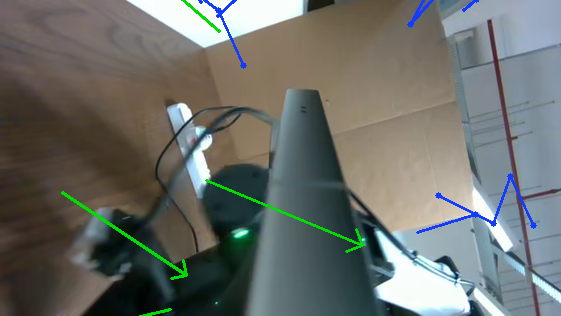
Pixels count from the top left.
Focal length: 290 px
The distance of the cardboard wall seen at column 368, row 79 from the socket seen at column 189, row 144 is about twenty-five inches.
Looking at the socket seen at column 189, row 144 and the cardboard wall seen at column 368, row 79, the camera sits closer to the socket.
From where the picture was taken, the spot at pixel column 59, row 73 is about thirteen inches away.
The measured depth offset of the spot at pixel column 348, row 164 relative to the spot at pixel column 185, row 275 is thirty inches.
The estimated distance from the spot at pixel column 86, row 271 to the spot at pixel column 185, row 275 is six inches.
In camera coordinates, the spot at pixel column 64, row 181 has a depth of twelve inches.
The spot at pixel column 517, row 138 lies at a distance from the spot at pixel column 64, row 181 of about one hundred fifty inches.
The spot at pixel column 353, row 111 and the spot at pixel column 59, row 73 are thirty-two inches apart.
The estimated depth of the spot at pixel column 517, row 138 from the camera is one hundred seventeen inches.
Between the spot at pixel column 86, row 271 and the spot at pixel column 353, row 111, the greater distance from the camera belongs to the spot at pixel column 353, row 111.
